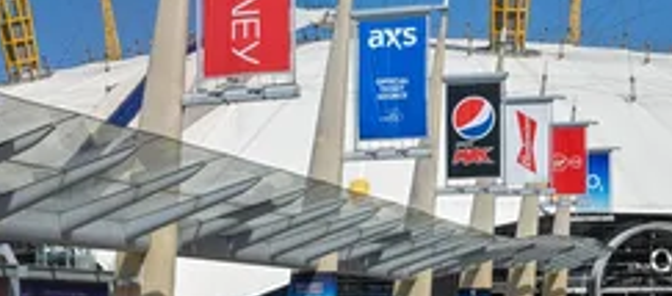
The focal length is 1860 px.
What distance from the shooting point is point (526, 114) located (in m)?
59.1

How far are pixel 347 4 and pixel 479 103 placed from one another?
7.36 metres

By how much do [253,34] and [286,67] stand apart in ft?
2.86

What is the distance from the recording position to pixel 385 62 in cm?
4594

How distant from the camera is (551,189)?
6439 cm

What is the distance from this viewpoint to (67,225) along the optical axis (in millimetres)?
30724

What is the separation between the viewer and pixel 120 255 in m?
35.0

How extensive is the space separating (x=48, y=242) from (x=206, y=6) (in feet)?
20.4

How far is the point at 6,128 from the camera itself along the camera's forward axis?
1009 inches

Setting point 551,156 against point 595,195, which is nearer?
point 551,156

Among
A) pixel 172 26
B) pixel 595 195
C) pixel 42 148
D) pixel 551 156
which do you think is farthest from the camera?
pixel 595 195

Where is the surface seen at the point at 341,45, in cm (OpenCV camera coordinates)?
(14, -263, 4782)

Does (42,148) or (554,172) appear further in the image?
(554,172)

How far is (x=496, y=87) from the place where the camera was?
53608mm

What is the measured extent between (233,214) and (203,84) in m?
2.78

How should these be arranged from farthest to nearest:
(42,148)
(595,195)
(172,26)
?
1. (595,195)
2. (172,26)
3. (42,148)

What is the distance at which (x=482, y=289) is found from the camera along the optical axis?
66.6 meters

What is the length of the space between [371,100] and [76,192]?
55.2ft

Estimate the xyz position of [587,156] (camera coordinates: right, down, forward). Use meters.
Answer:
(9.82, 0.32, 73.32)

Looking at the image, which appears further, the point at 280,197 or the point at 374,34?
the point at 374,34

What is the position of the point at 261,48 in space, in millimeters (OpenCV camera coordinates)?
(-1388, -1851, 34543)

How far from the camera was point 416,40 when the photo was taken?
45.8m

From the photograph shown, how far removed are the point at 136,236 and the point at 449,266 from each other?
25817 mm
